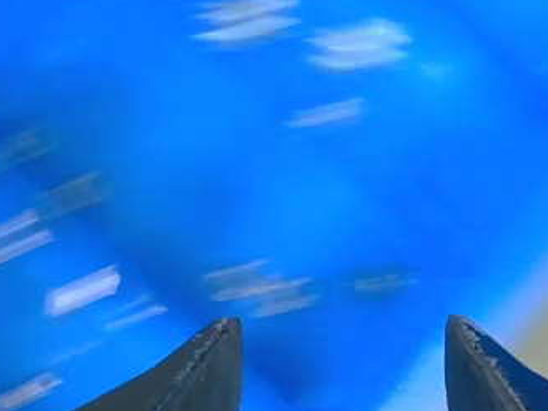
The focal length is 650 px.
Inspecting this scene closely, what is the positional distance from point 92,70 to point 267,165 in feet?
0.263

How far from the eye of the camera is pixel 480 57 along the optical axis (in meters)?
0.287

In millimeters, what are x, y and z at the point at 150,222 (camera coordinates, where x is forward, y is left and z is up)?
(273, 50, -7)

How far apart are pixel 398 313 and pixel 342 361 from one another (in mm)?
32

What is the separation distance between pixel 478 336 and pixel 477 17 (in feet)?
0.666

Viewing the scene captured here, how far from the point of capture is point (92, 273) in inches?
10.63

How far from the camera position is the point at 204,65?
279 mm

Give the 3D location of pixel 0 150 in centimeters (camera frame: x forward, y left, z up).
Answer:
(27.1, 10.8, 2.1)

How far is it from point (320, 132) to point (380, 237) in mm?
52

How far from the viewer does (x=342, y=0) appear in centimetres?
28.4

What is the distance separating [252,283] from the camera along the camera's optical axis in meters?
0.274

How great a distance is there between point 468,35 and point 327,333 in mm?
146

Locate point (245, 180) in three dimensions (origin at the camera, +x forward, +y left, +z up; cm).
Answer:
(27.7, 1.1, 1.0)

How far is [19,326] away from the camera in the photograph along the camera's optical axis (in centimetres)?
26.7

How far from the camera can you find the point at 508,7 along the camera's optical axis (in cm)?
28.9

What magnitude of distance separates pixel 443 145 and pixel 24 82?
0.176m

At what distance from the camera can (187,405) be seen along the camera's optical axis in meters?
0.099

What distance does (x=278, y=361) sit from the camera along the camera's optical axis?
0.272 metres
